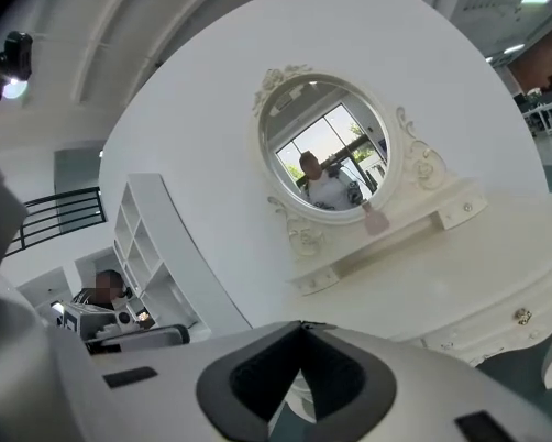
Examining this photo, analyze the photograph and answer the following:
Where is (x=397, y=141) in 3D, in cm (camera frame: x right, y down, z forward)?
(39.4, -28.0, 44.5)

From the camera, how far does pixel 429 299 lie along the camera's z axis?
0.22 m

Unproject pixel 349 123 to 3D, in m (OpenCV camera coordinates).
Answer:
(0.254, -0.362, 0.530)

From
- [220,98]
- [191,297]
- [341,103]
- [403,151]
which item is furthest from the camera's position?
[191,297]

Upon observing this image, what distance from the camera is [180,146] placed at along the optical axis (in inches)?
38.12

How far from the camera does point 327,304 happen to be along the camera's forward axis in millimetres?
462

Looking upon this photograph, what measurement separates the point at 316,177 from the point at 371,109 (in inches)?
12.76

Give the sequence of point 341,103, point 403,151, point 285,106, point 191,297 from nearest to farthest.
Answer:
point 403,151 < point 341,103 < point 285,106 < point 191,297

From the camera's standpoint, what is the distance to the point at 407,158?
442mm

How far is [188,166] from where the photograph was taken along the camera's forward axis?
0.96 m

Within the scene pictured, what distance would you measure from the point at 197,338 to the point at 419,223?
4.238 ft

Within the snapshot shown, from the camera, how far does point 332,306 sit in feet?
1.43

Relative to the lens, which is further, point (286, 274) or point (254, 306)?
point (254, 306)

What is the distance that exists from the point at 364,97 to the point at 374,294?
64.6cm

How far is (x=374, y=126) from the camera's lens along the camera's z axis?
1.599 feet

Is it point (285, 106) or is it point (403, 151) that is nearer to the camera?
point (403, 151)

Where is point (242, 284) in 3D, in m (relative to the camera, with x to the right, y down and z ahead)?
(-0.207, 0.372, 0.943)

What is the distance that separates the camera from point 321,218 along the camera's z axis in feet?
2.00

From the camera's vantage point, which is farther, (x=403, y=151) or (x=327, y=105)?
(x=327, y=105)

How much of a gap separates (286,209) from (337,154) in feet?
0.95

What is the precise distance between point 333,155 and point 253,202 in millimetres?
402

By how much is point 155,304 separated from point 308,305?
1426 millimetres

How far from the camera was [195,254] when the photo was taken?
1053 millimetres
